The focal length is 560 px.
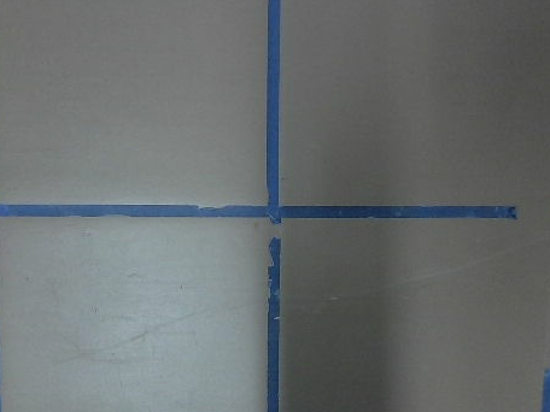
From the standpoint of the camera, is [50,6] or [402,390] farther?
[402,390]

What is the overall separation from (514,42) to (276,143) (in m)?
0.209

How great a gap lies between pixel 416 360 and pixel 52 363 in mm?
314

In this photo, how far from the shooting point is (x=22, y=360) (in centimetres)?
47.0

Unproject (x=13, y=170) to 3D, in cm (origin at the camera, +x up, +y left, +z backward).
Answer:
(2.9, 21.6, -45.8)

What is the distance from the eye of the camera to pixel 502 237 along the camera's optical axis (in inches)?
18.74

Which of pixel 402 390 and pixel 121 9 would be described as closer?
pixel 121 9

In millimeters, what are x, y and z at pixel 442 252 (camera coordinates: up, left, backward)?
(-39, -141, -475)

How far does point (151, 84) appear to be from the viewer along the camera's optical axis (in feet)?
1.500

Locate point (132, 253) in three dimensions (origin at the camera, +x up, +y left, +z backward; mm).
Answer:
(-40, 120, -467)

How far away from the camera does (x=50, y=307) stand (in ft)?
1.534

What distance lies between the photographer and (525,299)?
480mm

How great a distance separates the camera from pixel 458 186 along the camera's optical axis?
0.472 metres

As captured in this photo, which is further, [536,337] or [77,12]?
[536,337]

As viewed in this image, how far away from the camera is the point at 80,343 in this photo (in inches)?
18.53

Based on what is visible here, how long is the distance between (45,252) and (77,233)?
32mm

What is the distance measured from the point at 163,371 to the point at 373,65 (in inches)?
12.27

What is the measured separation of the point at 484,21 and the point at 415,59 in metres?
0.063

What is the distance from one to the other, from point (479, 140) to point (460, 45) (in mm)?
79

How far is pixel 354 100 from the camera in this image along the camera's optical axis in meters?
0.464

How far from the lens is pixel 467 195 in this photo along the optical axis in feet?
1.550
